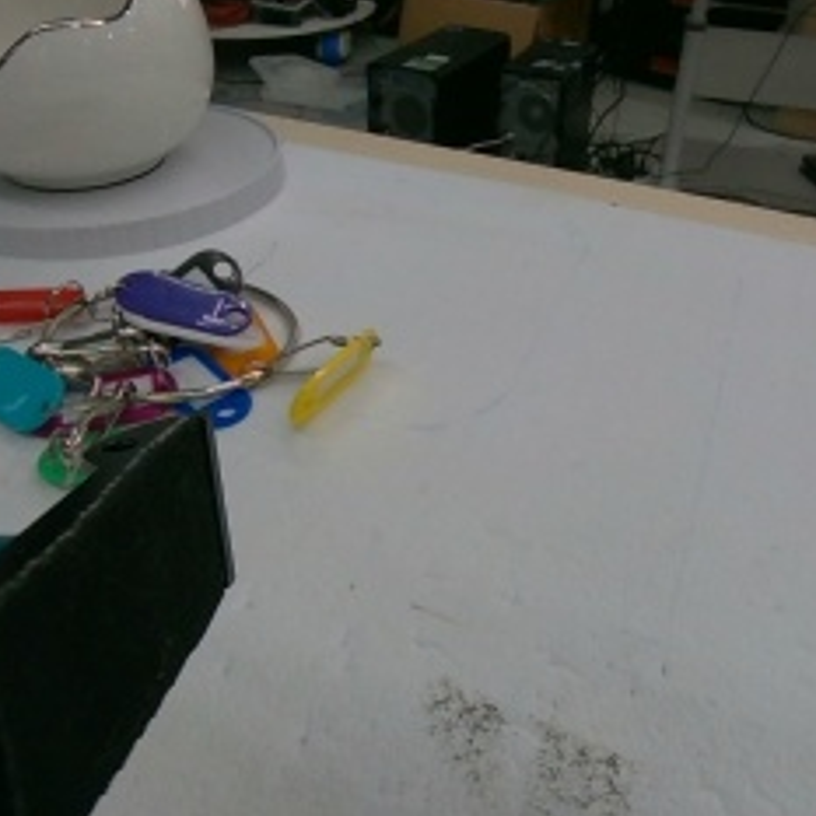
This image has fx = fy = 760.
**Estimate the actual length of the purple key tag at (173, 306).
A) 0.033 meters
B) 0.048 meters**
B) 0.048 meters

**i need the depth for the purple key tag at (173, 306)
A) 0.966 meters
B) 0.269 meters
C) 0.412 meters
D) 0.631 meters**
B) 0.269 meters

